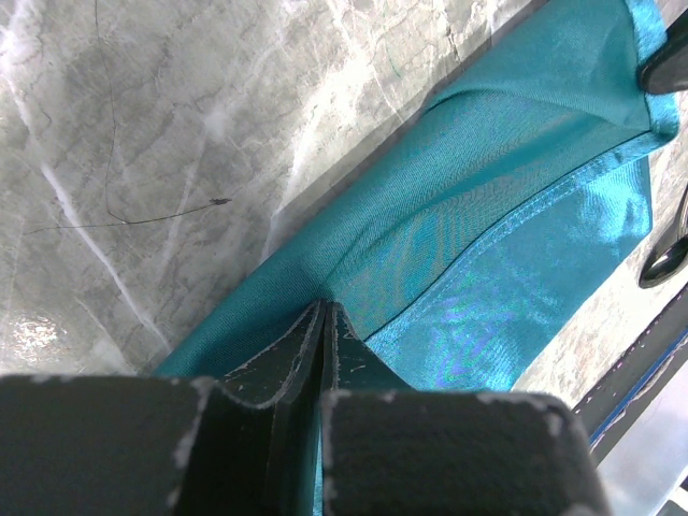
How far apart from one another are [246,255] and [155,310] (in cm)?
3.1

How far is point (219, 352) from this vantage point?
13.3cm

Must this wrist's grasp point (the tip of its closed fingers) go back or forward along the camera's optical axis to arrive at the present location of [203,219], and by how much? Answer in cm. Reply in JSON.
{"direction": "back", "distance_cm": 2.8}

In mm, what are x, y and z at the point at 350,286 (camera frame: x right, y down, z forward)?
(3, 9, 151)

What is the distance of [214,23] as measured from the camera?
104 millimetres

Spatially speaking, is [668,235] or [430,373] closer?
[430,373]

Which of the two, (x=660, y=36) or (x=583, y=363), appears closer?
(x=660, y=36)

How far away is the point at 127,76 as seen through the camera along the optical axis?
0.324ft

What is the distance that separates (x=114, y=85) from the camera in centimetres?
9.8

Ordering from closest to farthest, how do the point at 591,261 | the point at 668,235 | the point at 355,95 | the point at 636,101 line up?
the point at 355,95 → the point at 636,101 → the point at 591,261 → the point at 668,235

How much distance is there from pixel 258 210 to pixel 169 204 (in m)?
0.03

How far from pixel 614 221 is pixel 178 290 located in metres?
0.21

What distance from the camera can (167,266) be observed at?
120 millimetres

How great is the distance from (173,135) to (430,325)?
12.5 centimetres

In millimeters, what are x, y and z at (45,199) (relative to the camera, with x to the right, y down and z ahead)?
(-71, -15, 100)

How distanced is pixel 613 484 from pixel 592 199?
0.40m

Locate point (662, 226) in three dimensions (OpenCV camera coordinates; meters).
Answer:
(0.216, -0.023, 0.281)

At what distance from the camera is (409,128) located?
5.73 inches

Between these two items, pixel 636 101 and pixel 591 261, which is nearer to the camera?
pixel 636 101

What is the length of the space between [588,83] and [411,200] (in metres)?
0.08

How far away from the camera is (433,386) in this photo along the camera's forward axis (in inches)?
7.85

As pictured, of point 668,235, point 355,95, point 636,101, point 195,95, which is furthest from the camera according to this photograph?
point 668,235

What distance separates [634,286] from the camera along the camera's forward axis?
0.29m

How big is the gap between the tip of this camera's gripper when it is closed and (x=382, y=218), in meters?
0.04

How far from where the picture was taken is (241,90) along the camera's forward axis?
113 millimetres

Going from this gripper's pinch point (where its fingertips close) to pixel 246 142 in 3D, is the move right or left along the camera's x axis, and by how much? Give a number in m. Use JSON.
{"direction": "left", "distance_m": 0.021}

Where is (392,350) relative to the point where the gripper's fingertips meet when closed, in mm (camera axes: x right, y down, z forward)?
(27, 20, 28)
